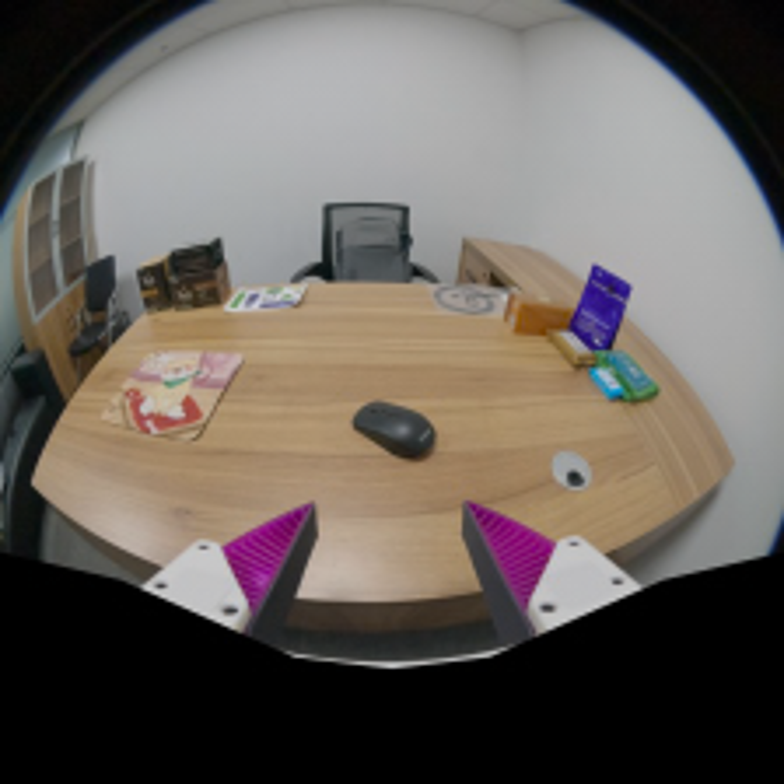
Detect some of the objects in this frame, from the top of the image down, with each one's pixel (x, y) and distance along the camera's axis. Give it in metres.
- black chair: [372, 243]; 1.249 m
- wooden cabinet: [474, 267]; 1.289 m
- brown cardboard box: [152, 278]; 0.582 m
- brown cardboard box: [208, 288]; 0.633 m
- white paper booklet: [285, 295]; 0.708 m
- purple snack bag: [600, 313]; 0.569 m
- orange box: [523, 313]; 0.606 m
- brown cardboard box: [572, 348]; 0.555 m
- green tissue pack: [635, 383]; 0.485 m
- cartoon mouse pad: [176, 393]; 0.417 m
- black computer mouse: [400, 432]; 0.365 m

